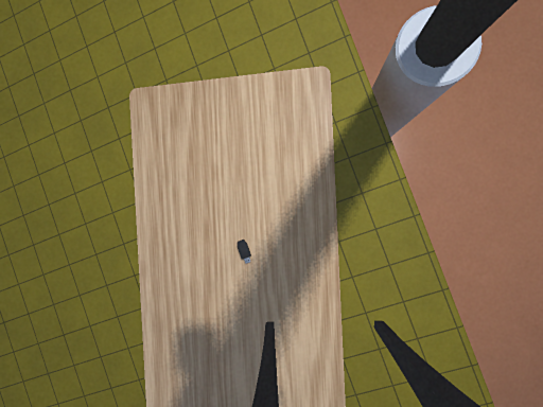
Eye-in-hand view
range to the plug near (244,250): 379 mm
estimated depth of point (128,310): 416 mm
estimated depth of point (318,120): 368 mm
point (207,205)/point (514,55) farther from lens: point (514,55)
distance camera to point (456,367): 350 mm
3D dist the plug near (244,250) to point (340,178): 153 mm
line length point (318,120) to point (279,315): 254 mm
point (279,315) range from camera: 381 mm
